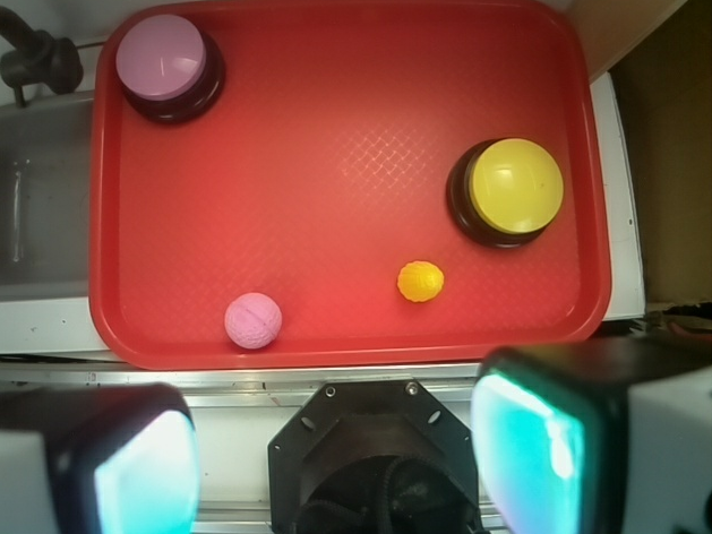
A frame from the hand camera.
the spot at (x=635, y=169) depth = 12.5 inches
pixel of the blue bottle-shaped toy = no blue bottle-shaped toy in this image
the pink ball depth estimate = 10.2 inches
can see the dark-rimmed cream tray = 0
